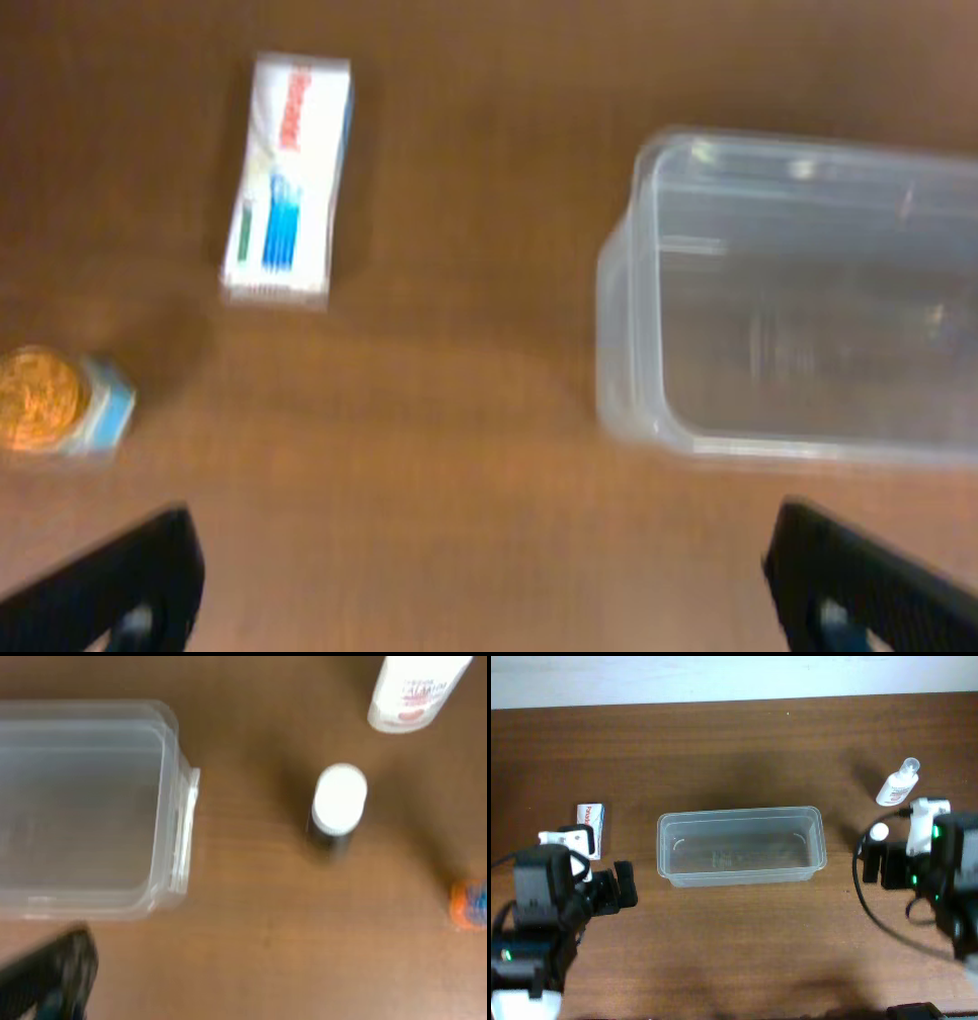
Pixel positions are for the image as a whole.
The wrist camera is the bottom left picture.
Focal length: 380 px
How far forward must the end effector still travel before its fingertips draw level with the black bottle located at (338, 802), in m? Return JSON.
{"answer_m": 0.134}
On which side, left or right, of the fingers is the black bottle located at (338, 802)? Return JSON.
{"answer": "right"}
